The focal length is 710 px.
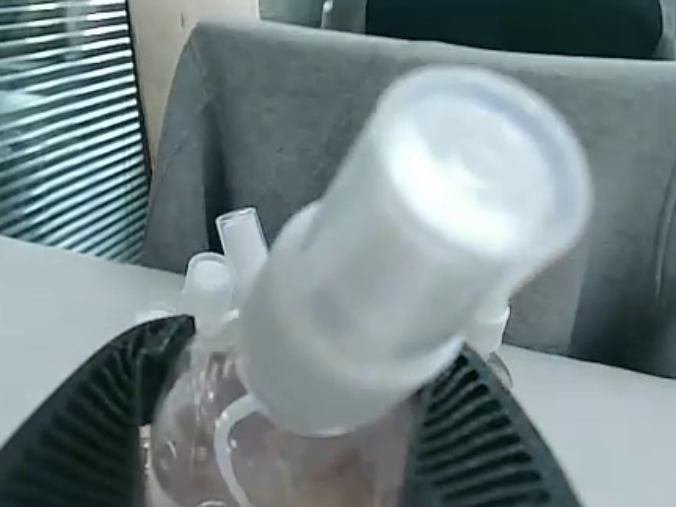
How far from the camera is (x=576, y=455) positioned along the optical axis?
0.424m

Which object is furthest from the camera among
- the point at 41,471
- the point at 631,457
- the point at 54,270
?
the point at 54,270

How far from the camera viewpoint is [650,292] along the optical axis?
0.479 m

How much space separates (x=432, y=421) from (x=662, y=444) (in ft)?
1.297

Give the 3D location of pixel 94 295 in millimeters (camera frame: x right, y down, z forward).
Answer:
(-194, 34, 554)

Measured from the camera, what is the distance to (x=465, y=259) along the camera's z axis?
0.079 metres

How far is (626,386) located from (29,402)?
1.279ft

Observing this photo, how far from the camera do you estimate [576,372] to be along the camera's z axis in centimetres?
51.1

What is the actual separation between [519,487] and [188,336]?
0.195 feet

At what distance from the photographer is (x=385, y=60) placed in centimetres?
47.0

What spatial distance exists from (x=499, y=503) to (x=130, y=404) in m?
0.052

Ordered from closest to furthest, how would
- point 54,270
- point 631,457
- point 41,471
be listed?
point 41,471 → point 631,457 → point 54,270

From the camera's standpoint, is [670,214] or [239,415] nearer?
[239,415]

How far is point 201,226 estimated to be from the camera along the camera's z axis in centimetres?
57.1

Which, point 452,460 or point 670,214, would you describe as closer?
point 452,460

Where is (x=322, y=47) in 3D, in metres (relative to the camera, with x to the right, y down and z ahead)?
(-0.011, -0.140, 0.479)

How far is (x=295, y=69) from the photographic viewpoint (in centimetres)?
48.7

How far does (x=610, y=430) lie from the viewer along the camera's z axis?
1.478 ft

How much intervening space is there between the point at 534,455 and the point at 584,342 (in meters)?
0.450

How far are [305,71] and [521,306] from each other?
0.723ft

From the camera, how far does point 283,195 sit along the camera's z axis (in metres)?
0.523

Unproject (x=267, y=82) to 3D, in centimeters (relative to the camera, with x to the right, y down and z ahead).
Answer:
(-5.0, -12.1, 49.7)

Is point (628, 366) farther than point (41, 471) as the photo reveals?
Yes
